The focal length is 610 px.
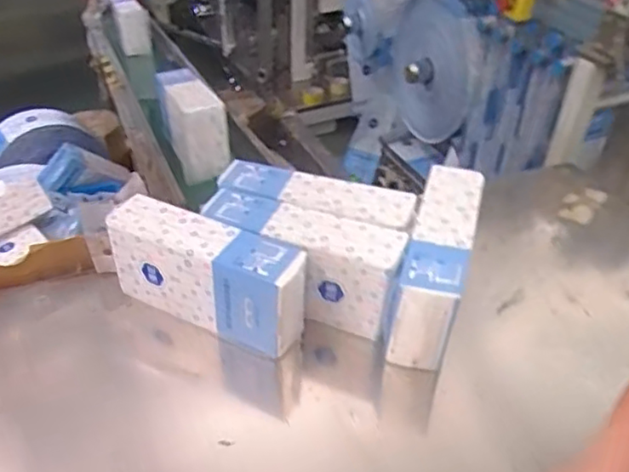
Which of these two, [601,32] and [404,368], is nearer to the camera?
[404,368]

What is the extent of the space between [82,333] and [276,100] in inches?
79.63

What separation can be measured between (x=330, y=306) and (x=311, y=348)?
11.7 centimetres

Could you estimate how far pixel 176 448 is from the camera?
0.801 m

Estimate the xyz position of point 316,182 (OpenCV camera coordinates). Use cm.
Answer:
(-0.2, -8.4, 104.1)

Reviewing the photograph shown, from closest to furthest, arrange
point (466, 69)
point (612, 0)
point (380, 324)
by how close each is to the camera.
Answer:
1. point (380, 324)
2. point (612, 0)
3. point (466, 69)

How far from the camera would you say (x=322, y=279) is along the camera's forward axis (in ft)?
3.130

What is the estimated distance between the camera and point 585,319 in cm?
103.8

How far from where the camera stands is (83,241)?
1.058 meters

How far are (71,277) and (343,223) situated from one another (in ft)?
1.642

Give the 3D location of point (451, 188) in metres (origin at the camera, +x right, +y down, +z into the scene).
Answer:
(0.215, -0.071, 1.044)

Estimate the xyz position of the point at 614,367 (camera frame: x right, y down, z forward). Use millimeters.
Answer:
(453, 207, 981)

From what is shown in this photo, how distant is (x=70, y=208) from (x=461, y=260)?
3.679 feet

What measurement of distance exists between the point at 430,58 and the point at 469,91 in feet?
0.642

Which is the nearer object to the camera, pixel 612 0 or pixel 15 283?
pixel 15 283

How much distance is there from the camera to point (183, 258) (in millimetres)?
918

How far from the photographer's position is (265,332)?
0.912m

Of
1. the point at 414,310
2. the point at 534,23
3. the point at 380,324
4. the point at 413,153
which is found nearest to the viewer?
the point at 414,310

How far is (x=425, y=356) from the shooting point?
3.013ft

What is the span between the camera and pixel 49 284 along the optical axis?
1.045m

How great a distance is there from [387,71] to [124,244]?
173.8cm

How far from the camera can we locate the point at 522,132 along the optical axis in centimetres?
187.5

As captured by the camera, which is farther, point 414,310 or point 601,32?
point 601,32
